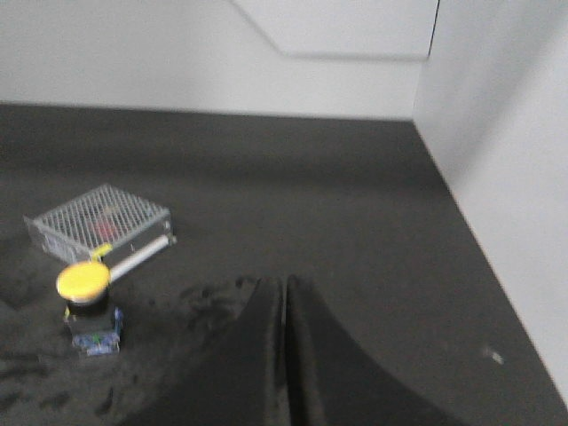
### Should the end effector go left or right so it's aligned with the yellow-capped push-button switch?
left

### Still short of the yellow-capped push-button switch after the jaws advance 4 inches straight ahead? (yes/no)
Yes

